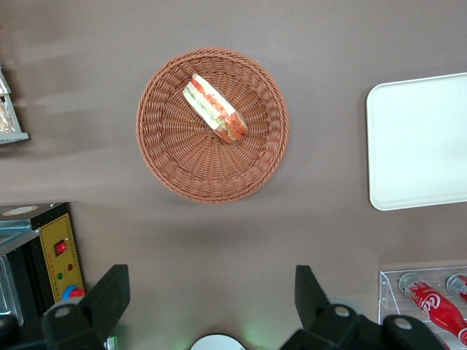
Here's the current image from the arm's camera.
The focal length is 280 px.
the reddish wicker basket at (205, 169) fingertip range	17.5 inches
